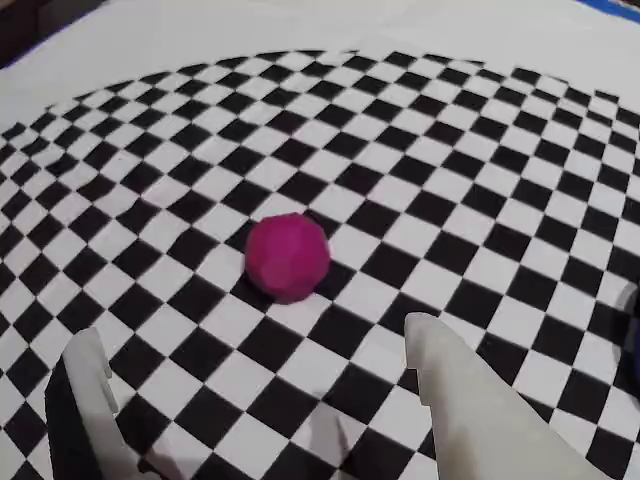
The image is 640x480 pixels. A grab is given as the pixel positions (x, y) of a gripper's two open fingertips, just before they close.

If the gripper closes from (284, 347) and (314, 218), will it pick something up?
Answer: Yes

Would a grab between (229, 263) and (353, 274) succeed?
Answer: Yes

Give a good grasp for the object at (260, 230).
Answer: [[233, 253], [346, 304]]

